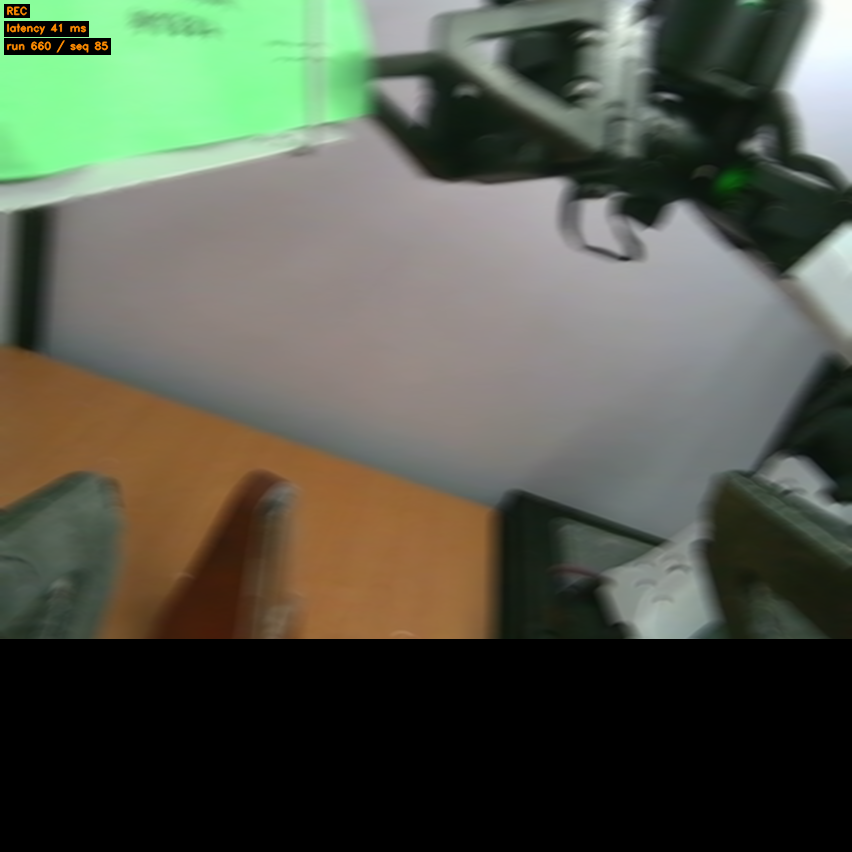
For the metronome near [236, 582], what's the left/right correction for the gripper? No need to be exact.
Left 13 cm.
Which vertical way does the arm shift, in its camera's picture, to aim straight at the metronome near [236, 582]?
Down.
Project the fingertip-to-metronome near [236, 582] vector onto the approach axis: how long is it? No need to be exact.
25 cm.
